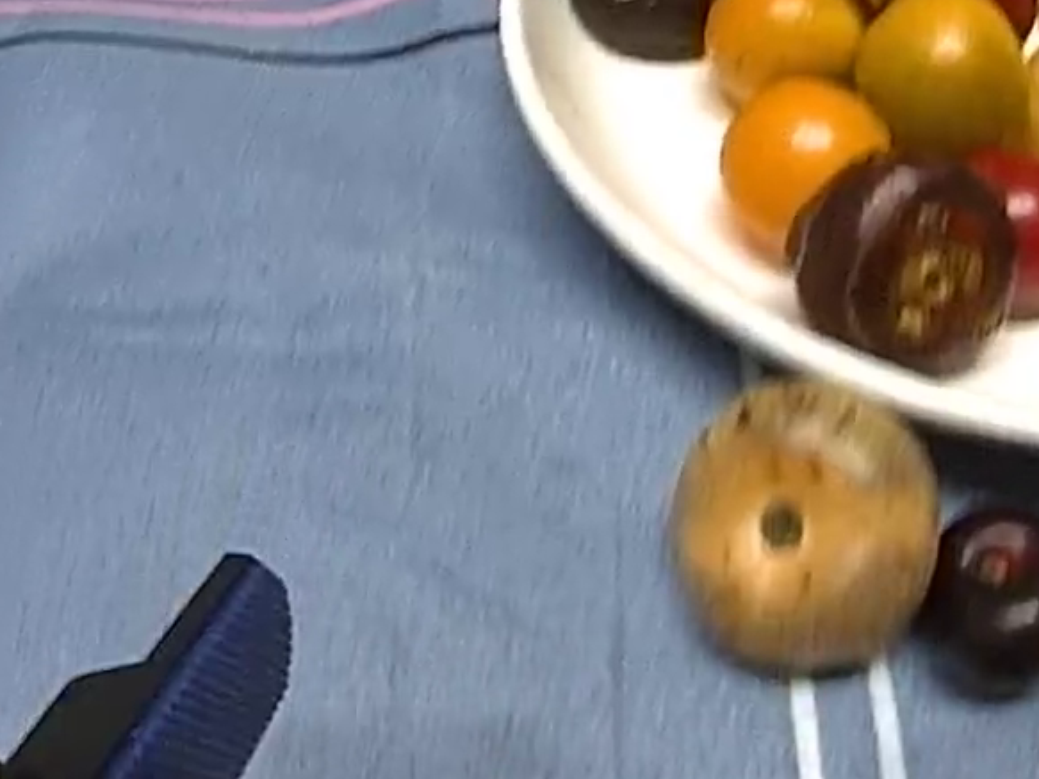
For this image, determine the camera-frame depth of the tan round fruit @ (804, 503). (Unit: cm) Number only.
16.4
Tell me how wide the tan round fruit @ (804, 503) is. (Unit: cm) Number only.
4.2
